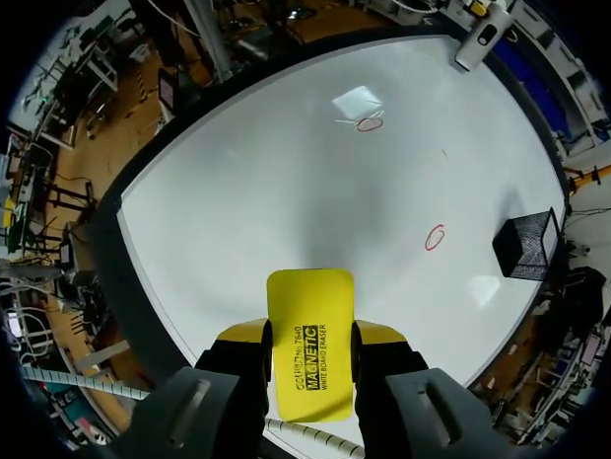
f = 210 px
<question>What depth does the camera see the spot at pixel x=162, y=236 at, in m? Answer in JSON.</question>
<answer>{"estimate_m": 0.227}</answer>
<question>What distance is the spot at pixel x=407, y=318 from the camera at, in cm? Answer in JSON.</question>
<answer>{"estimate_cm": 20.8}</answer>
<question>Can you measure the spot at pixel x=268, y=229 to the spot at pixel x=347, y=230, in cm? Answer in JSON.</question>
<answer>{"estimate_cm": 8.5}</answer>
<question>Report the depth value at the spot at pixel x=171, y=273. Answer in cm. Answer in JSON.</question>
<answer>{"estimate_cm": 22.2}</answer>
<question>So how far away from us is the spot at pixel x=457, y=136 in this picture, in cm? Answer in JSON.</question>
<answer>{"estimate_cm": 23.1}</answer>
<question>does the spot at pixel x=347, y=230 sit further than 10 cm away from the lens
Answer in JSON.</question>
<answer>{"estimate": true}</answer>
